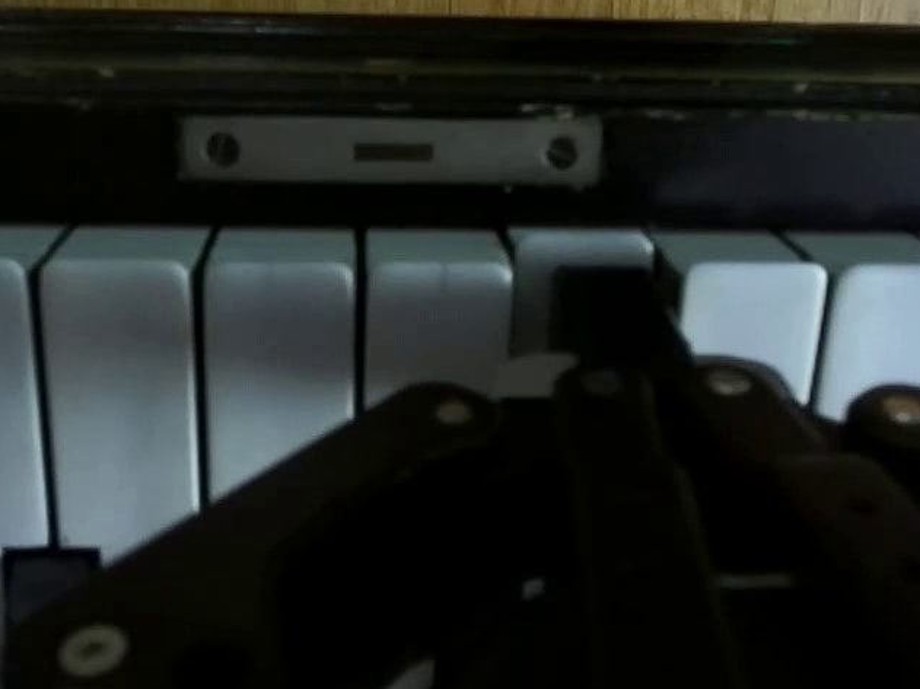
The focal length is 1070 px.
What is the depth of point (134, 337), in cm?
15.8
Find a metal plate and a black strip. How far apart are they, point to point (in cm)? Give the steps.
Metal plate: pixel (394, 131), depth ≈ 17.2 cm
Black strip: pixel (919, 166), depth ≈ 17.8 cm
Gap in the image plane ≈ 8.7 cm
Depth gap = 17.8 - 17.2 = 0.6 cm
Straight-line distance = √(gap in the image plane² + depth gap²) = √(8.7² + 0.6²) = 8.7 cm
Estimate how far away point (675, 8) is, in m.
0.887
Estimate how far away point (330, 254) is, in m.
0.162
